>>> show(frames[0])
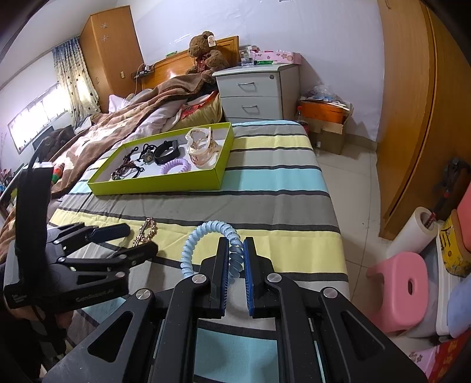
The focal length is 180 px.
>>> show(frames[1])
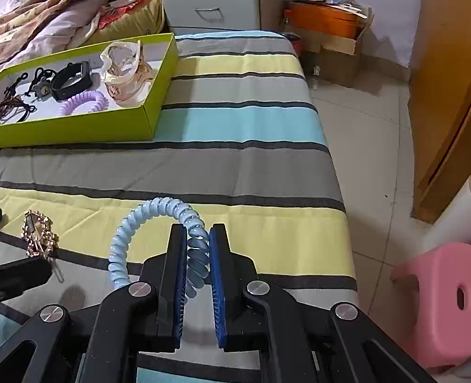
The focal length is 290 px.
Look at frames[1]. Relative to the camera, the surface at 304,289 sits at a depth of 5.7 in.
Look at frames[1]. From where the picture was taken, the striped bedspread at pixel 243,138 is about 8.5 in away.
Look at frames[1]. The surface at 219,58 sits 11.8 in from the camera.
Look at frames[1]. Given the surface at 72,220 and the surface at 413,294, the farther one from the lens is the surface at 413,294.
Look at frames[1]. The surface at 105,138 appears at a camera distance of 8.6 in.
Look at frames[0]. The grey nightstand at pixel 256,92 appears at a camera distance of 33.5 in.
